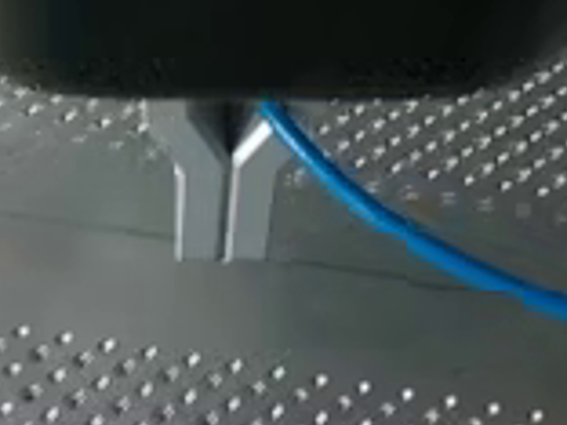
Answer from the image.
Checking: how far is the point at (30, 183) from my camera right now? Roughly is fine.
55 centimetres

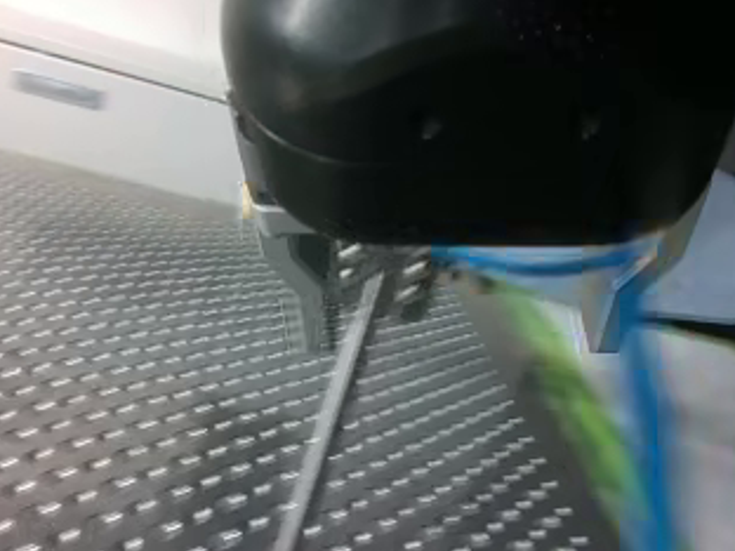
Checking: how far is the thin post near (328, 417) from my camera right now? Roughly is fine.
21 centimetres

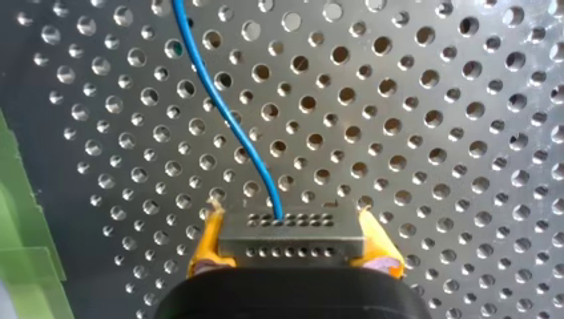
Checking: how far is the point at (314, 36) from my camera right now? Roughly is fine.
20 centimetres

